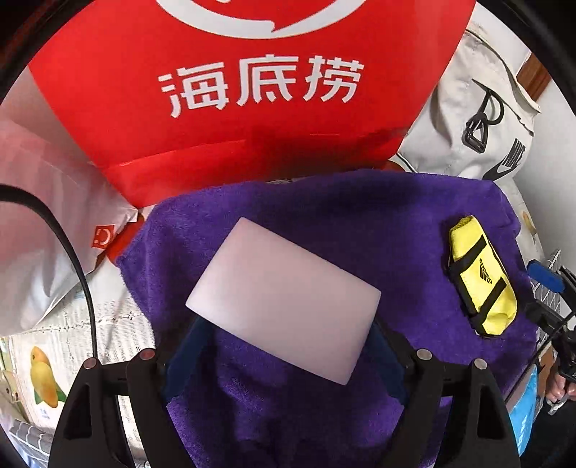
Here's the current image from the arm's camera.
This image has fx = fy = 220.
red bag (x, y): (215,119)
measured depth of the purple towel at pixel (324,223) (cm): 14.1
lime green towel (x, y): no lime green towel visible
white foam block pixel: (284,298)
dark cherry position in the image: no dark cherry in this image
